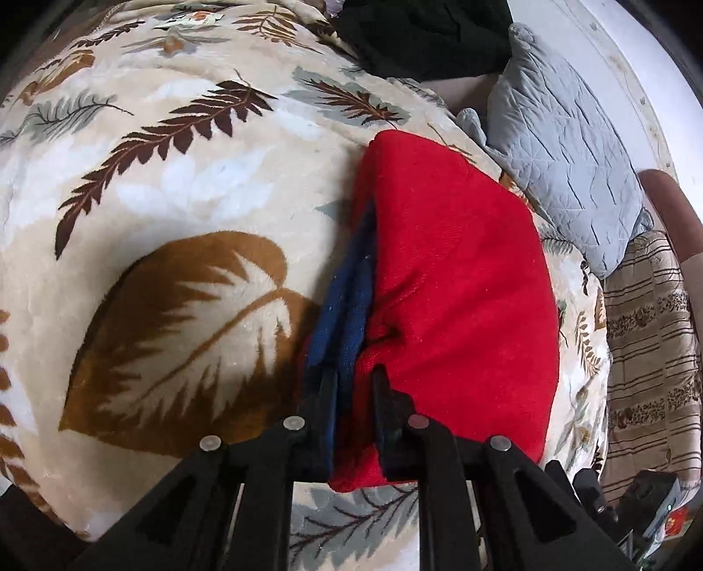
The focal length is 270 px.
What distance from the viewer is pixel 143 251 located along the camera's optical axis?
0.112 meters

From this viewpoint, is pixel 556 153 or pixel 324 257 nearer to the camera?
pixel 324 257

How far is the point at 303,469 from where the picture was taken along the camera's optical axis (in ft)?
0.215

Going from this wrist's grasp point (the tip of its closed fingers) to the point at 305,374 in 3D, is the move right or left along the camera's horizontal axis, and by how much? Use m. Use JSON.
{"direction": "left", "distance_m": 0.020}

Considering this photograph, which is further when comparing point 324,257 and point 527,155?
point 527,155

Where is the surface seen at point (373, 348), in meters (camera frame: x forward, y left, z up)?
(0.118, -0.010, -0.021)

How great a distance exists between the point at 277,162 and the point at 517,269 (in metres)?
0.188

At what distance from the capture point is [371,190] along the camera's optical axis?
6.63 inches

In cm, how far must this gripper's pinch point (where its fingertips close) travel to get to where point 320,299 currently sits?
4.7

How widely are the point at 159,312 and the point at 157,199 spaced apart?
0.072 meters

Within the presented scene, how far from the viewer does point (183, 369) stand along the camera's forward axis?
10.6cm

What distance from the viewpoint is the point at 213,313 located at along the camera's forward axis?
12.1cm

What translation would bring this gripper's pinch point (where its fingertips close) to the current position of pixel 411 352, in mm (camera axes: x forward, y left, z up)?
(-12, -28, 11)

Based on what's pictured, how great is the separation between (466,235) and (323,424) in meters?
0.137

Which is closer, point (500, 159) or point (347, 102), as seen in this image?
point (347, 102)

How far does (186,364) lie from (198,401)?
18 millimetres

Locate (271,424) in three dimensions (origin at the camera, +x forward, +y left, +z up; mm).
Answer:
(118, 38, -60)

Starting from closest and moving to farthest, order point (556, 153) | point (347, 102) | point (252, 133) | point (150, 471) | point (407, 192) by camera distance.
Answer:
point (150, 471)
point (407, 192)
point (252, 133)
point (347, 102)
point (556, 153)

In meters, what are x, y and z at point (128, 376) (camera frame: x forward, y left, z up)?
(0.093, 0.107, -0.036)

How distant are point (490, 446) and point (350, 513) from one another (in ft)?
0.341

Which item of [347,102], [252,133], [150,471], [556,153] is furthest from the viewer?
[556,153]

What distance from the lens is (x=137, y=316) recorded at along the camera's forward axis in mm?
102

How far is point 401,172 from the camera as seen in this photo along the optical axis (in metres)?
0.156

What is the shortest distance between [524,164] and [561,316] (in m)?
0.260

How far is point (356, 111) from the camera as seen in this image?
0.245 metres

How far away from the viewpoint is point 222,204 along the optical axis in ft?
0.476

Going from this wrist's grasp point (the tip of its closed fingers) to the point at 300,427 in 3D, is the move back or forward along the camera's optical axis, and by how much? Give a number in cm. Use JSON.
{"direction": "back", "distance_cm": 5.5}
